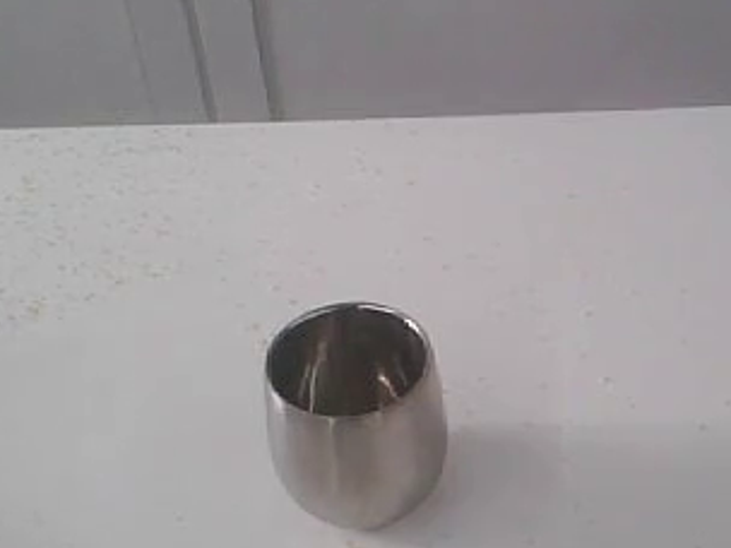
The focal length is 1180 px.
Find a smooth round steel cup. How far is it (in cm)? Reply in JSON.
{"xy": [352, 388], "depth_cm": 50.4}
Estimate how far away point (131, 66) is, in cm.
114.9
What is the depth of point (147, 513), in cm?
51.9
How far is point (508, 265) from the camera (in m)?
0.62
